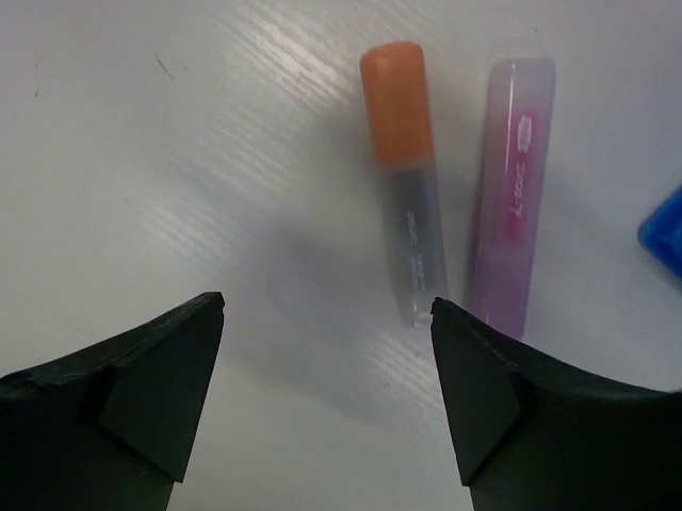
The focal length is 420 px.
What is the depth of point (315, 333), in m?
0.209
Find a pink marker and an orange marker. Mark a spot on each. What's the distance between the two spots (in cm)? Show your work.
Pink marker: at (522, 82), depth ≈ 16.0 cm
Orange marker: at (391, 68), depth ≈ 15.3 cm
Difference in the image plane ≈ 5.1 cm
Depth difference = 16.0 - 15.3 = 0.7 cm
Distance = √(difference in the image plane² + depth difference²) = √(5.1² + 0.7²) = 5.1 cm
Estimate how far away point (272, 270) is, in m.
0.199
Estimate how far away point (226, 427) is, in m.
0.230
